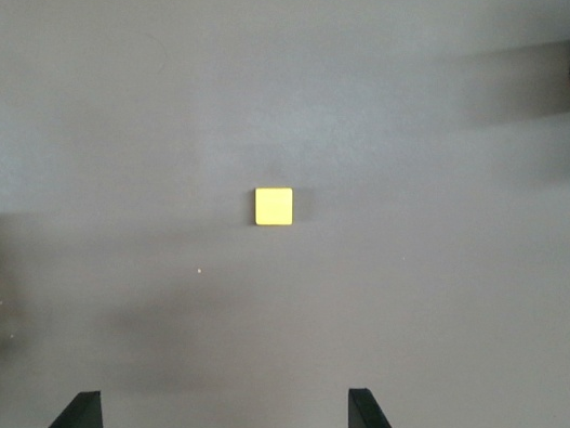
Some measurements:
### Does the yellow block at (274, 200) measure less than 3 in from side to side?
Yep.

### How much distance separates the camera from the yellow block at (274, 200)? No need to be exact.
About 23 in.

